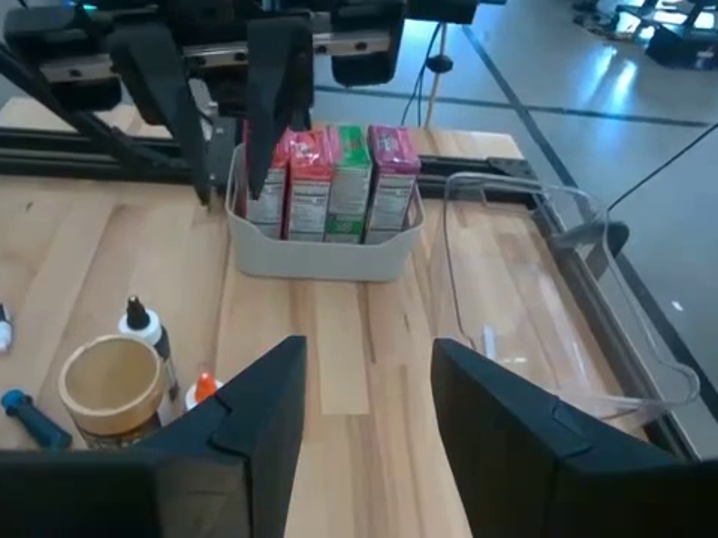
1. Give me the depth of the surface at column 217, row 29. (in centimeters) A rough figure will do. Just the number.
23
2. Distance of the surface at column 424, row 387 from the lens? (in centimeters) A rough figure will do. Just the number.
44
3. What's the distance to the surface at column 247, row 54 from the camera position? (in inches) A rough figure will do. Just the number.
9
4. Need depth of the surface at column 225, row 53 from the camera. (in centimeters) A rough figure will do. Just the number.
23
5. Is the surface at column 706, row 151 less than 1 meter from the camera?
no
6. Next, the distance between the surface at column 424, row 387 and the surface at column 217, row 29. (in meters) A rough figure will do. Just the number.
0.34
